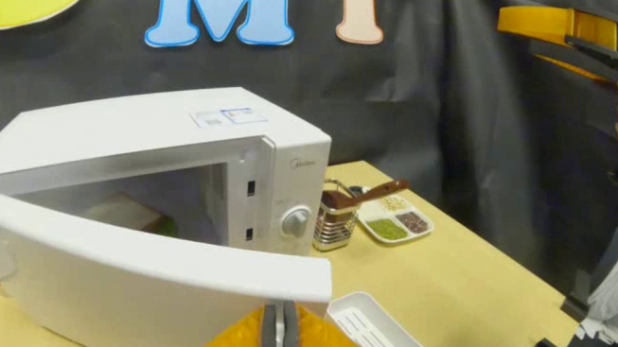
Determine the distance from the table near [472, 289] to the metal holder near [335, 216].
(1) 0.647 m
(2) 0.327 m
(3) 1.282 m
(4) 0.165 m
(2)
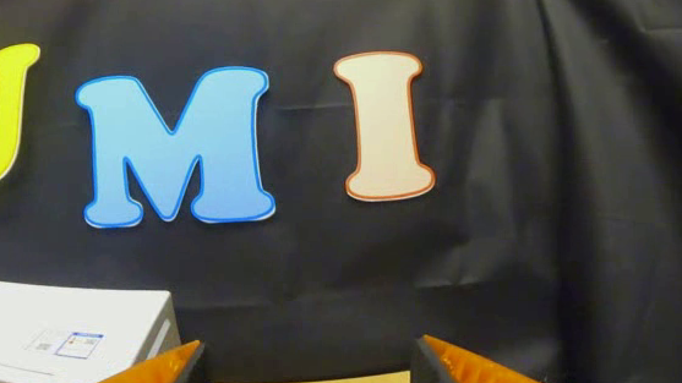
Determine the distance from the surface at [370, 208] to the microwave near [47, 338].
(1) 0.582 m
(2) 0.844 m
(1)
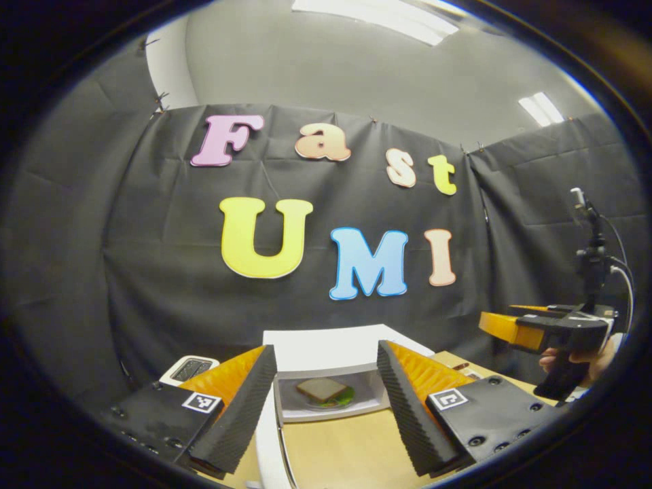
Determine the distance from the surface at [291, 331] to the surface at [399, 204].
(1) 0.178 m
(2) 0.368 m
(3) 0.761 m
(4) 1.575 m
(3)
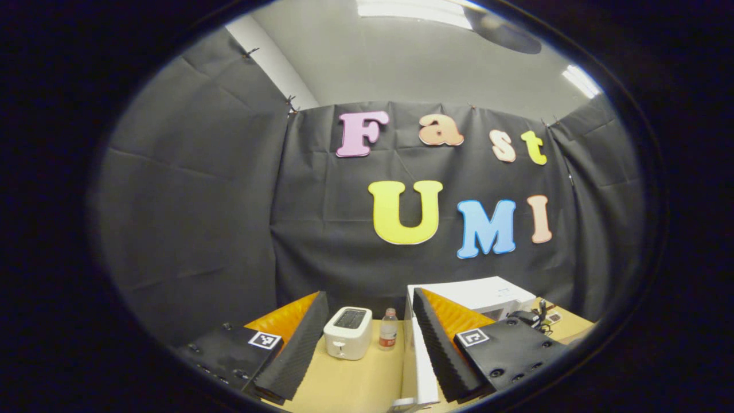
Determine the distance from the surface at [355, 283] to the toaster near [347, 331].
(1) 0.337 m
(2) 0.562 m
(1)
